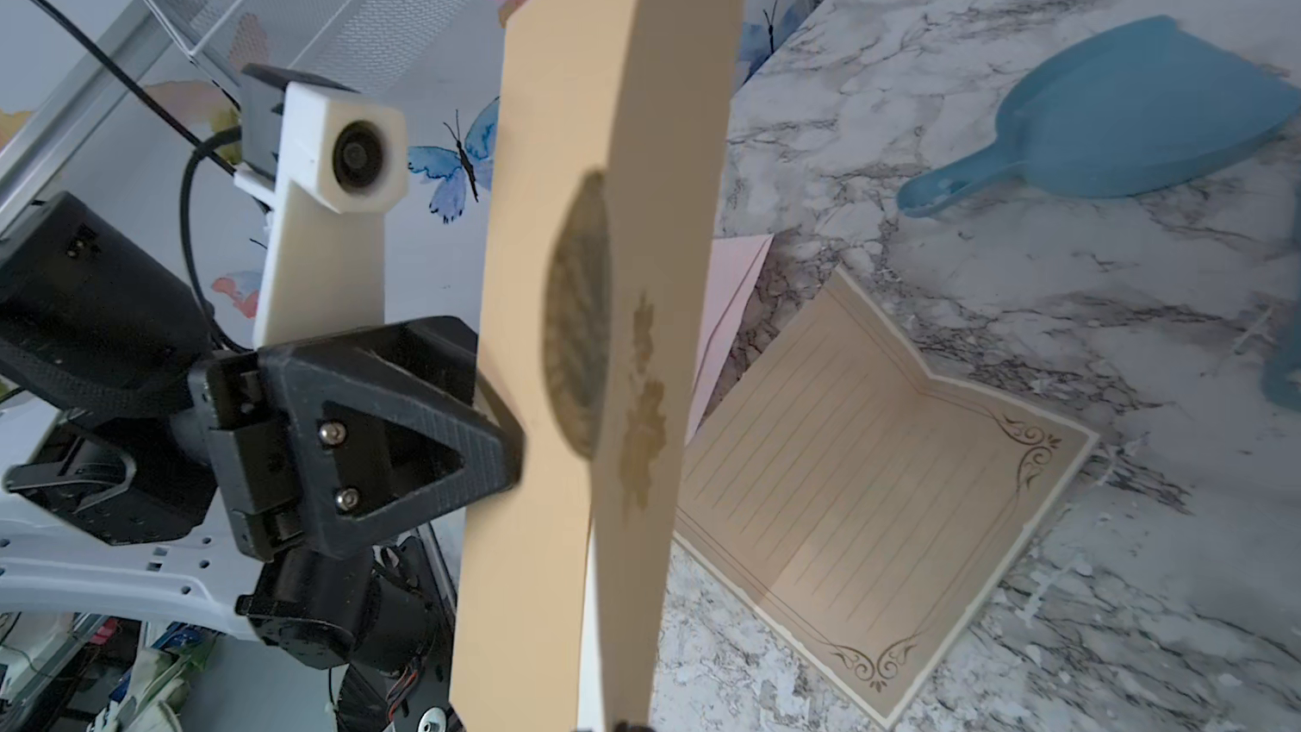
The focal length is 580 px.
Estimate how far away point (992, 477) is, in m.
0.324
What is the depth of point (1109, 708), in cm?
25.9
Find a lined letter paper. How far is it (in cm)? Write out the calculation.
Position in the image: (864, 499)
Opposite edges: (765, 619), (943, 377)
Span in pixels = √((943 − 765)² + (619 − 377)²) = 300 px
Real span ≈ 18.3 cm
Depth = focal length × real span / span in pixels = 580 × 18.3 / 300 = 35.4 cm
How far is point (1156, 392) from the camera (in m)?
0.306
